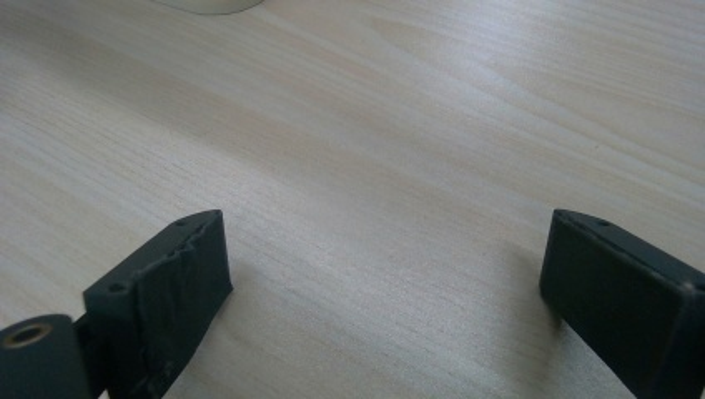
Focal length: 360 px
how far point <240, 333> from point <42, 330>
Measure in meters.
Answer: 0.051 meters
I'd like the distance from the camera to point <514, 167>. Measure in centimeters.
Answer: 12.3 centimeters
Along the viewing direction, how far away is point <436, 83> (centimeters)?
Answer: 14.0 centimeters
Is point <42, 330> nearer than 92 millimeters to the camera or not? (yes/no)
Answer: yes
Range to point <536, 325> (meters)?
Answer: 0.099 meters
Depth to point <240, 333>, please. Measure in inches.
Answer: 3.9 inches
